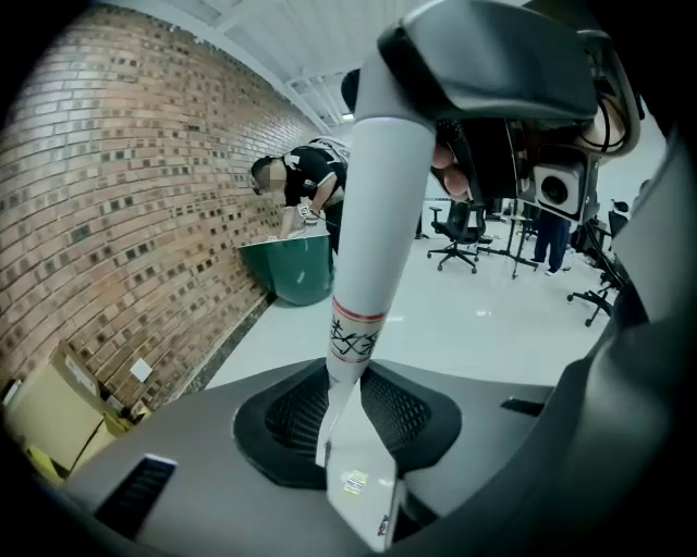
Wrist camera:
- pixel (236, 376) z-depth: 824 millimeters.
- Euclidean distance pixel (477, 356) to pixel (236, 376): 1452 millimeters.
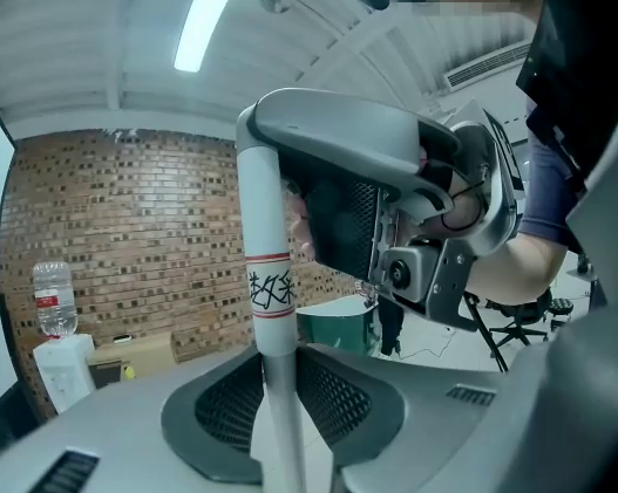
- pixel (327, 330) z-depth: 1457 millimeters.
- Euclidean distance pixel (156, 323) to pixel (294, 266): 1408 millimeters.
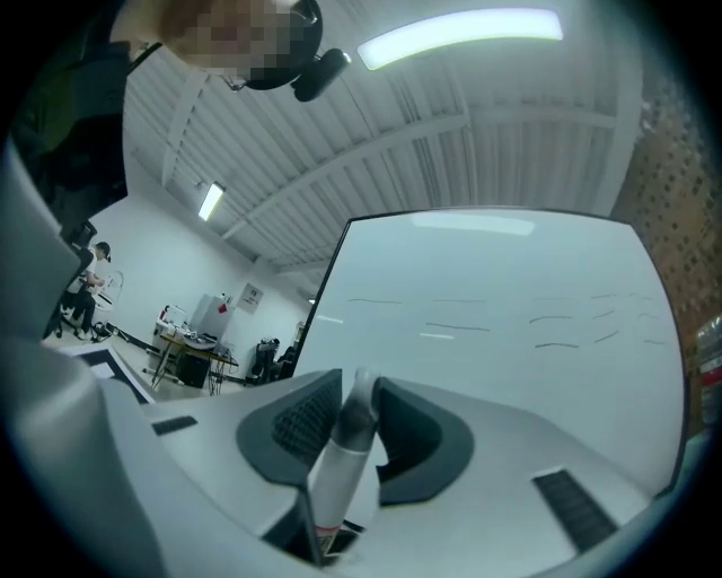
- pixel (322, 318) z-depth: 476 millimeters.
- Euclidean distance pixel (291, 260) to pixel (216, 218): 1958 millimeters.
